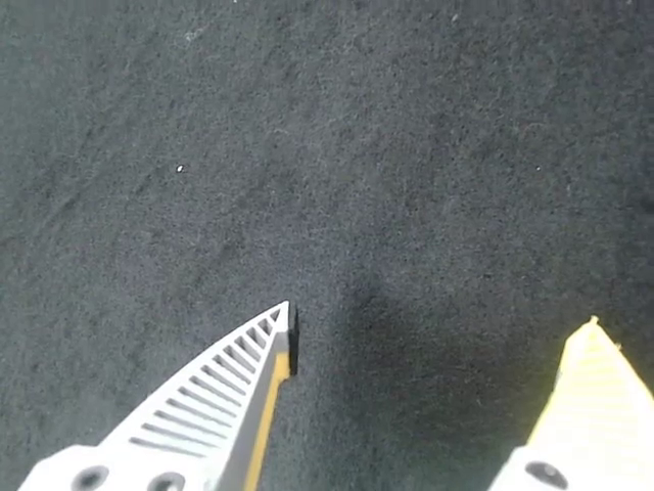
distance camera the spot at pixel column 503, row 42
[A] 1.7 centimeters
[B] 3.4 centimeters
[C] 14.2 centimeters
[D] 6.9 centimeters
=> [C] 14.2 centimeters
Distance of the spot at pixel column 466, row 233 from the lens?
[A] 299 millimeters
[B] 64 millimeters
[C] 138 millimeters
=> [C] 138 millimeters
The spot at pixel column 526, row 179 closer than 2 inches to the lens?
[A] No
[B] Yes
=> [A] No
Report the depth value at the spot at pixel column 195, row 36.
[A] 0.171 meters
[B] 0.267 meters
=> [A] 0.171 meters
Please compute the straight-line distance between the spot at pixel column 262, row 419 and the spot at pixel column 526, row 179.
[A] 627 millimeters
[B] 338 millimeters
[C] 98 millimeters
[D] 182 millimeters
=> [C] 98 millimeters
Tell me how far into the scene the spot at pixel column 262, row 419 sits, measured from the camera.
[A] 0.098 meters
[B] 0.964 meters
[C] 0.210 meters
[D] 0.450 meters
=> [A] 0.098 meters
